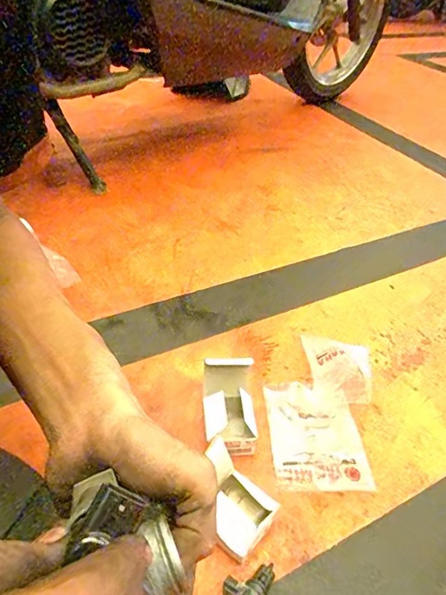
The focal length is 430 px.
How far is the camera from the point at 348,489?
46.3cm

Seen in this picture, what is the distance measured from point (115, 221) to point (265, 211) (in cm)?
30.5

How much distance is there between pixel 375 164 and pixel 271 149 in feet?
0.87

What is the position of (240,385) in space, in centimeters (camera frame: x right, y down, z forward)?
(2.0, 10.4, 50.5)

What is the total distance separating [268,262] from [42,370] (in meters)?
0.55

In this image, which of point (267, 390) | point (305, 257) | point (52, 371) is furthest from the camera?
point (305, 257)

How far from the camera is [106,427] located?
0.23 meters

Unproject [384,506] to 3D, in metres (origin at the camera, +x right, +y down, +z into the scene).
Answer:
(0.169, 0.219, 0.450)

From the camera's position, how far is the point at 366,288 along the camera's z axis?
2.394 feet

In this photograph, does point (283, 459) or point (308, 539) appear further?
point (283, 459)

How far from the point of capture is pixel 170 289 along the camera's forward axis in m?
0.70

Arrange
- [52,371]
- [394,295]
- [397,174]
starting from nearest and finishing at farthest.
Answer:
[52,371], [394,295], [397,174]

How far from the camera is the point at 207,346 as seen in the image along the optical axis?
0.61 metres

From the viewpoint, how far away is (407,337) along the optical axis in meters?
0.65

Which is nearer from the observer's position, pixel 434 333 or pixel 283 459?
pixel 283 459

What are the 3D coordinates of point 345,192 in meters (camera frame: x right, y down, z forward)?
(0.273, -0.234, 0.959)

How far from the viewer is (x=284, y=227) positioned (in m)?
0.85

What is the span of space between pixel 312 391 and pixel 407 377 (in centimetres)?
14.1

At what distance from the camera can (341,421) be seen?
0.53m

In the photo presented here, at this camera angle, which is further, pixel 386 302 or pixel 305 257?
pixel 305 257

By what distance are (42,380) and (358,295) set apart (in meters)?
0.57

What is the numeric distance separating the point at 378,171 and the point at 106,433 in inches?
39.90

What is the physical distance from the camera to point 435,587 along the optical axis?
15.88 inches
